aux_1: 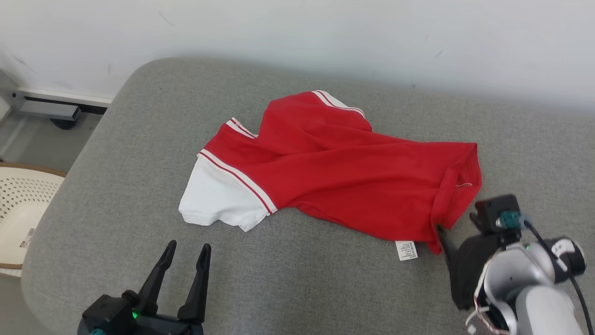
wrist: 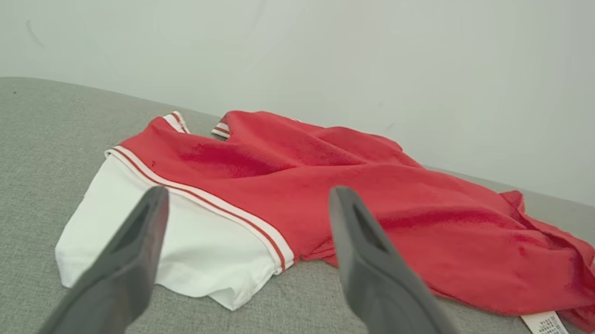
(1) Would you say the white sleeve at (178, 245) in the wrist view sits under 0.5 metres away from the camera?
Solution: yes
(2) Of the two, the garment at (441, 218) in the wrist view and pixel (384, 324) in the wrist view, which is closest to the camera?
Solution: pixel (384, 324) in the wrist view
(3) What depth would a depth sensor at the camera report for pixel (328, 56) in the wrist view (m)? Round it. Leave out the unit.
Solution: 0.62
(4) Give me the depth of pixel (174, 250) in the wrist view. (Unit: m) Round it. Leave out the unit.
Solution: 0.23
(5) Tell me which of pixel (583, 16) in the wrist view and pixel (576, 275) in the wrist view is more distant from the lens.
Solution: pixel (583, 16) in the wrist view
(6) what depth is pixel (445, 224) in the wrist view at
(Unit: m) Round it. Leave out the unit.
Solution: 0.34
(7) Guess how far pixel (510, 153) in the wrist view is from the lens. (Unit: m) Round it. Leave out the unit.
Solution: 0.77
